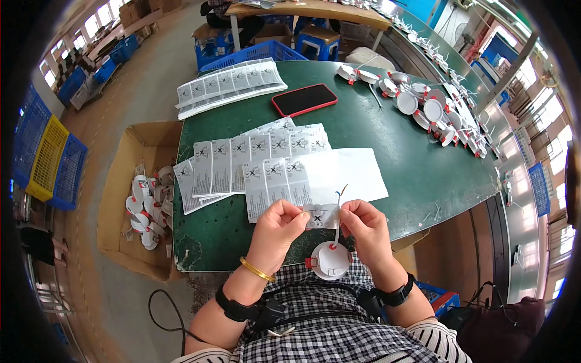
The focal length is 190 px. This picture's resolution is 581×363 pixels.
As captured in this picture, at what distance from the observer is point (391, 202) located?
1.222 feet

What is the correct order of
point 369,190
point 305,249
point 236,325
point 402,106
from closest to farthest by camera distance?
point 236,325
point 305,249
point 369,190
point 402,106

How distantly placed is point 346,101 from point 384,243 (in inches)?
15.24

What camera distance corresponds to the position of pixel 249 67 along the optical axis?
0.463 m

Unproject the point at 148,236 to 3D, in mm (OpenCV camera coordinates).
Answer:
(-471, 172, 428)

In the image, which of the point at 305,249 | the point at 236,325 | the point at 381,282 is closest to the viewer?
the point at 236,325

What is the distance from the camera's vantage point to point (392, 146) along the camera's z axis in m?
0.428

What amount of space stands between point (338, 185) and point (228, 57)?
1356 mm

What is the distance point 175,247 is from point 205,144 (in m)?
0.225

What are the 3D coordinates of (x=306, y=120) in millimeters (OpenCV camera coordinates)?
(23, -149, 428)

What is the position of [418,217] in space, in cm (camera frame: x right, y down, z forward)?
(28.7, 8.3, 36.4)

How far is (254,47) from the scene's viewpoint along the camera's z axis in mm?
1172

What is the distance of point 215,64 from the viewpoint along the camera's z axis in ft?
3.487

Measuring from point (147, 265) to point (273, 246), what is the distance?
1.686ft

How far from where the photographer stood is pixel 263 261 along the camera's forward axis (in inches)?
9.44

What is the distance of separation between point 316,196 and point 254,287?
0.671 feet

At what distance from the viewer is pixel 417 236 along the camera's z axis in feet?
2.853

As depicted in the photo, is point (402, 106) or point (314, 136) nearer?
point (314, 136)

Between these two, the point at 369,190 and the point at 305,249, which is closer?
the point at 305,249

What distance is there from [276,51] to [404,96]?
122.6cm

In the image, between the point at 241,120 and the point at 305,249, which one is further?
the point at 241,120

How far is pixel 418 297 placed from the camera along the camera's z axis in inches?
9.37

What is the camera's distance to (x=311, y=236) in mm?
337
